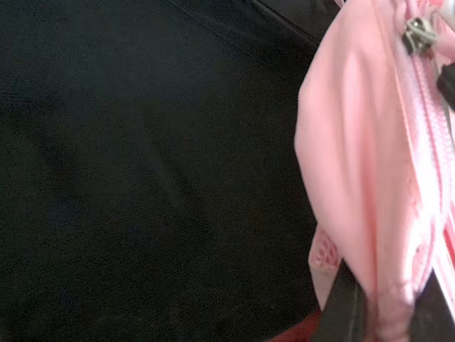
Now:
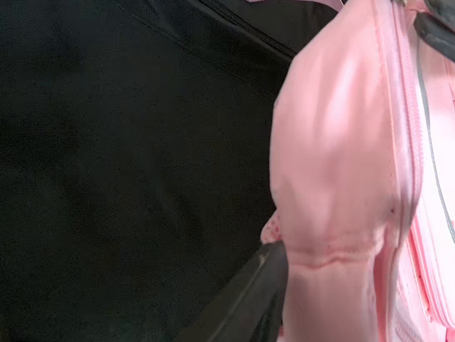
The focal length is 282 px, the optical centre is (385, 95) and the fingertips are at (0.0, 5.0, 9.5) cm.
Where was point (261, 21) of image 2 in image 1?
out of view
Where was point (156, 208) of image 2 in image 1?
[157, 187]
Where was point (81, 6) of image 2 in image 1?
out of view
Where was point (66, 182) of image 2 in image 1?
[50, 145]
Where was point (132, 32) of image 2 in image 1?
out of view
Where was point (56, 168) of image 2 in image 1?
[38, 128]
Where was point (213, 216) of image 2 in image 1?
[217, 199]
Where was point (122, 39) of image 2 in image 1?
out of view
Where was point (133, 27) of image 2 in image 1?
out of view
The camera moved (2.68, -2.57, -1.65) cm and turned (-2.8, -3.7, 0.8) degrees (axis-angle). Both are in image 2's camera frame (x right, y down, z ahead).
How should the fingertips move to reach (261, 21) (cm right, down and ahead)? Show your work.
Match in image 1: out of view, so can't triangulate
Depth ≈ 24.6 cm
Right of the camera ≈ -10.8 cm
Down from the camera ≈ -6.0 cm
Offset = (right, down, depth) - fingertips = (-10.8, -6.0, 24.6) - (0.0, 5.0, 9.5) = (-10.8, -11.0, 15.1) cm
If I closed now, would that point be between the fingertips? no
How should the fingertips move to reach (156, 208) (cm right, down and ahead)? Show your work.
Match in image 1: (157, 187)
Lens distortion: small
Without the rotation = (157, 187) rotated by (2.8, 3.7, -0.8) degrees = (190, 171)
Disparity in y = 171 - 208 = -37 px
Pixels from centre = 171 - 95 = 76 px
Depth = (focal length · move down - pixels from centre · move ahead) / disparity = (282 · (-2.57) - 76 · (-1.65)) / (-37) = (-724.74 - (-125.4)) / (-37) = -599.34 / (-37) = 16.2 cm
Right of the camera ≈ -13.2 cm
Down from the camera ≈ 6.1 cm
Offset = (right, down, depth) - fingertips = (-13.2, 6.1, 16.2) - (0.0, 5.0, 9.5) = (-13.2, 1.1, 6.7) cm
If I closed now, would that point be between the fingertips? no
